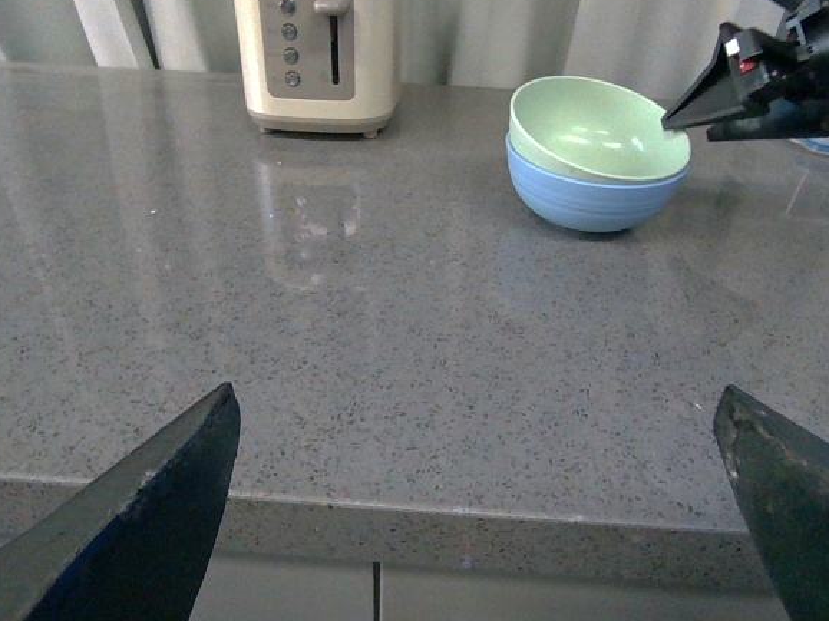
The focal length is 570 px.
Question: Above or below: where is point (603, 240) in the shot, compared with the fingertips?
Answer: Above.

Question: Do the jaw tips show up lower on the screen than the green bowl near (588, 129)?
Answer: Yes.

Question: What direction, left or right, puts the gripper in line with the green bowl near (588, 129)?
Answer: Right.

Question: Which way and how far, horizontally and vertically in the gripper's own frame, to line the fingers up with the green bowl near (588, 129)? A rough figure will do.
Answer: Right by 13cm, down by 6cm.

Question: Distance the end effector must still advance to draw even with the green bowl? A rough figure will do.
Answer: 40cm.

